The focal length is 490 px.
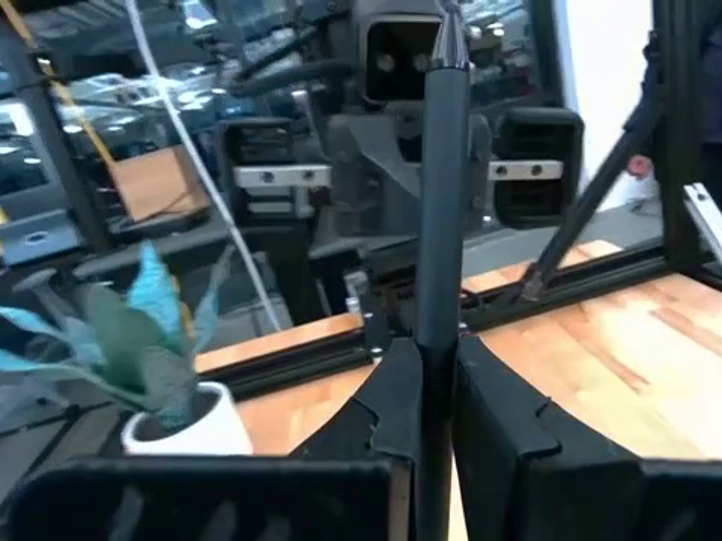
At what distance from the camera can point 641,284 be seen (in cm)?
60.5

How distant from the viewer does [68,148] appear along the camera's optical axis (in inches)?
36.48

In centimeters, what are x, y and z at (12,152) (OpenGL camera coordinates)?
(-202.1, 68.7, -293.5)

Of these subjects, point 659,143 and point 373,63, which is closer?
point 373,63

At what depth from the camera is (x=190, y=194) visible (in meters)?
1.046

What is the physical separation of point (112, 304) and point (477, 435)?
13.33 inches

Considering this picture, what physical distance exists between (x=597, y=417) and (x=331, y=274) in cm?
61.1

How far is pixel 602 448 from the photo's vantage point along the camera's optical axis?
0.191ft

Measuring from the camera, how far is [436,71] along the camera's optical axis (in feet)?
0.308

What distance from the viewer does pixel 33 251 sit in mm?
1591

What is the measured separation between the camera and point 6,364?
1.223 feet

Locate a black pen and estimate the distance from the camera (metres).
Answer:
(441, 196), 0.095 metres

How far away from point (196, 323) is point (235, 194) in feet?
0.794

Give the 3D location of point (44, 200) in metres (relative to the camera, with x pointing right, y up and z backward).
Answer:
(-1.051, 0.233, -1.674)

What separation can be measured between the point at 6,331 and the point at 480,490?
3.269m

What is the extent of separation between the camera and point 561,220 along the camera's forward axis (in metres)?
0.275

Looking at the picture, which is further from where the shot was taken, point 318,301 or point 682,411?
point 318,301

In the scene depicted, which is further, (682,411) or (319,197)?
(682,411)
